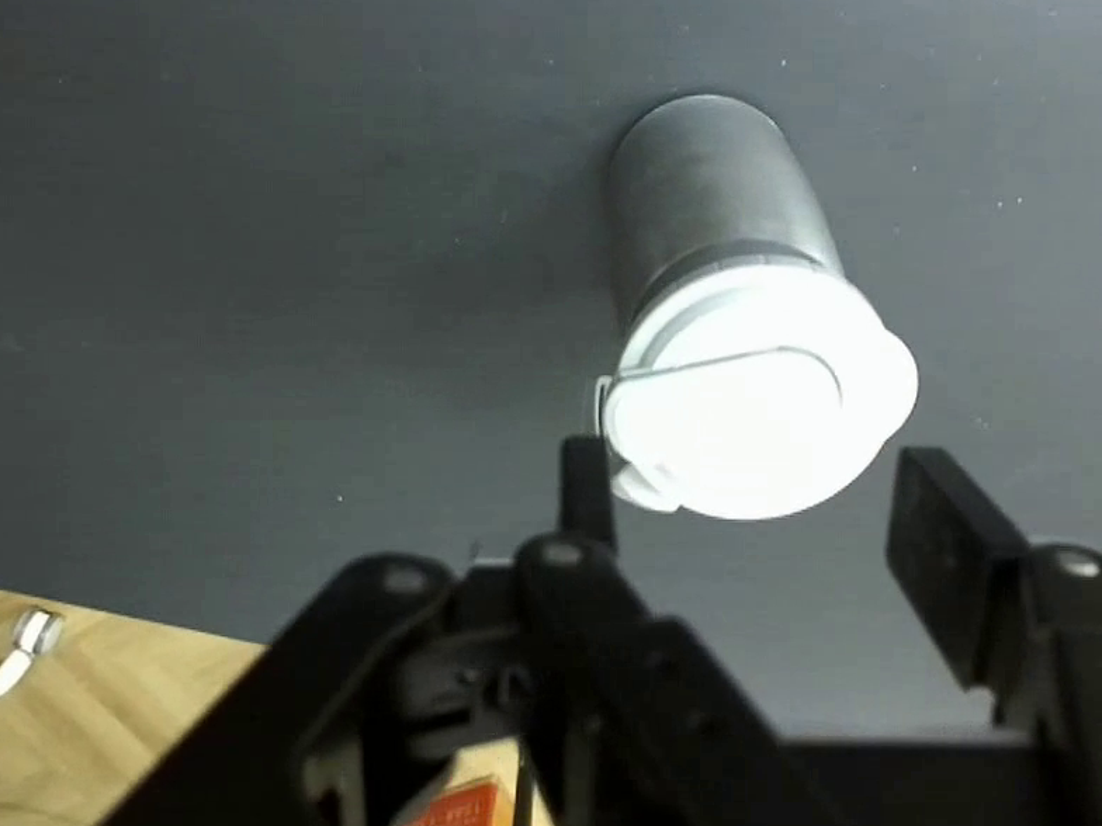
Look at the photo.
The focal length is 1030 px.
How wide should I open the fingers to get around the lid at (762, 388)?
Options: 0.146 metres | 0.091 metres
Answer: 0.091 metres
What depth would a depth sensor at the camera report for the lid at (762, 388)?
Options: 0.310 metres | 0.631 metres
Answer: 0.310 metres
